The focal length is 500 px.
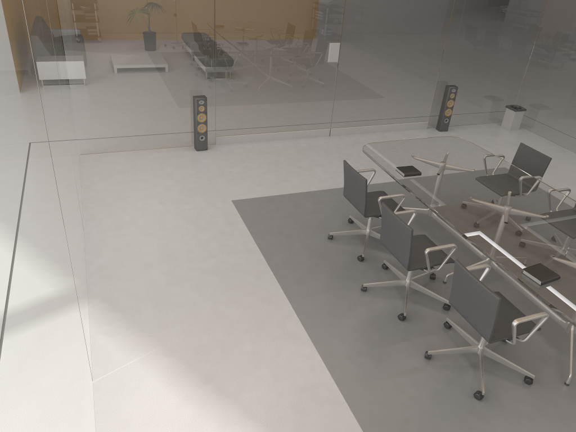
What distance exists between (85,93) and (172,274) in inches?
113

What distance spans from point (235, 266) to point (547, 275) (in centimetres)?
245

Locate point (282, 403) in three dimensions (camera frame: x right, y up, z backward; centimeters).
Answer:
(-3, -120, -319)

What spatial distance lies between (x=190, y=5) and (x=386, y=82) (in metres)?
2.99

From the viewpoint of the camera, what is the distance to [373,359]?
356 cm

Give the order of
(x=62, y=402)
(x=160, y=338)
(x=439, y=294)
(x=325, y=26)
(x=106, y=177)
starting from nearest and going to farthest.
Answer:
1. (x=62, y=402)
2. (x=160, y=338)
3. (x=439, y=294)
4. (x=106, y=177)
5. (x=325, y=26)

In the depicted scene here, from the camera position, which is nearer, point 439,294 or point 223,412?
point 223,412

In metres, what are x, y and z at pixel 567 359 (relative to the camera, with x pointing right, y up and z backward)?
(2.08, -1.06, -3.70)

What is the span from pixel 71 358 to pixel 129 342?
1.50m

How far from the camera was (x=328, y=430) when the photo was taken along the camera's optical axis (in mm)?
3042

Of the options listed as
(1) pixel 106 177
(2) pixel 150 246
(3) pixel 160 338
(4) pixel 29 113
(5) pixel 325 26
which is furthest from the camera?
(5) pixel 325 26

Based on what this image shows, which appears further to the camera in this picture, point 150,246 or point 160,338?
point 150,246

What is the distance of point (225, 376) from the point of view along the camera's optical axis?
334 cm

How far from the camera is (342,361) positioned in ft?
11.6

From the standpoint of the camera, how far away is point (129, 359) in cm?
342

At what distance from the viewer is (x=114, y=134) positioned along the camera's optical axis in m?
6.22

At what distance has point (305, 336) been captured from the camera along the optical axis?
373cm

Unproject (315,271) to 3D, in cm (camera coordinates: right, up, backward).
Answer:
(24, -49, -443)

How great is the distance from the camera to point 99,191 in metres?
5.42

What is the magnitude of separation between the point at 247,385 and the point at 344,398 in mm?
639

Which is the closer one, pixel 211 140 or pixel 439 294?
pixel 439 294

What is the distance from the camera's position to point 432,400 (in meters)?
3.29

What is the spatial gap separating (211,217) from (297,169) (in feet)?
5.20
